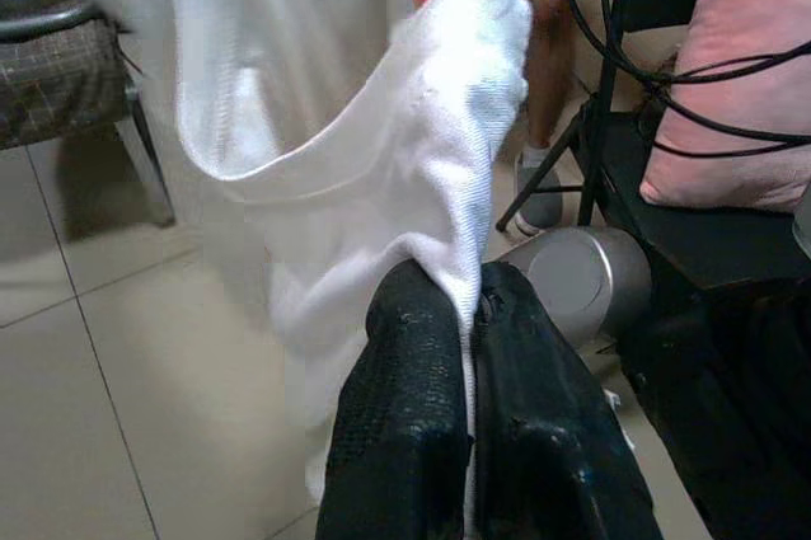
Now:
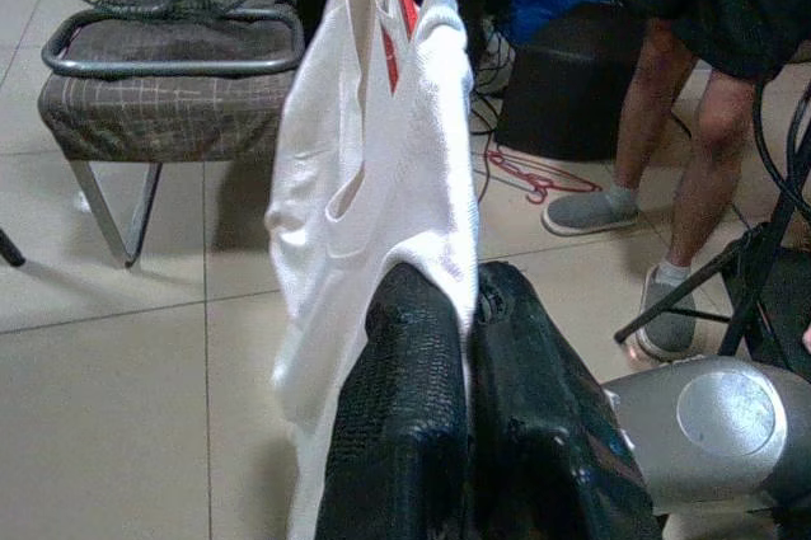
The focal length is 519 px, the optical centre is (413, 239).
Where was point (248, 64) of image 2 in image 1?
[34, 20]
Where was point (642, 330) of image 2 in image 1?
[518, 215]
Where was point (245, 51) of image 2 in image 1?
[25, 5]
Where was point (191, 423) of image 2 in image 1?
[97, 422]
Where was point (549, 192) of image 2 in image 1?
hidden
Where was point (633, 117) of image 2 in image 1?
hidden
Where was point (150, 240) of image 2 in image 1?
out of view
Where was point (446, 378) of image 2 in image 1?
on the gripper
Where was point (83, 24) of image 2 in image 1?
out of view
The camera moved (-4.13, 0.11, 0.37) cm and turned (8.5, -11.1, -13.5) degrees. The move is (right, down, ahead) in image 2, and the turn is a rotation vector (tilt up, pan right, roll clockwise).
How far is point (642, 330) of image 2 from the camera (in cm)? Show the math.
Match in image 1: (518, 215)
Lens distortion: small
Corrected for the turn = (518, 215) rotated by (-8.5, 11.1, 13.5) degrees = (622, 332)
Disparity in x = 622 - 642 = -20 px
Pixels from centre = 622 - 413 = 209 px
Depth = (focal length · move right - pixels from centre · move ahead) / disparity = (519 · (-4.13) - 209 · 0.37) / (-20) = (-2143.47 - 77.33) / (-20) = -2220.8 / (-20) = 111.0 cm
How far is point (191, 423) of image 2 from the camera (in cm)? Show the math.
Match in image 1: (97, 422)
Lens distortion: small
Corrected for the turn = (97, 422) rotated by (-8.5, 11.1, 13.5) degrees = (169, 424)
Disparity in x = 169 - 191 = -22 px
Pixels from centre = 169 - 413 = -244 px
Depth = (focal length · move right - pixels from centre · move ahead) / disparity = (519 · (-4.13) - (-244) · 0.37) / (-22) = (-2143.47 - (-90.28)) / (-22) = -2053.19 / (-22) = 93.3 cm
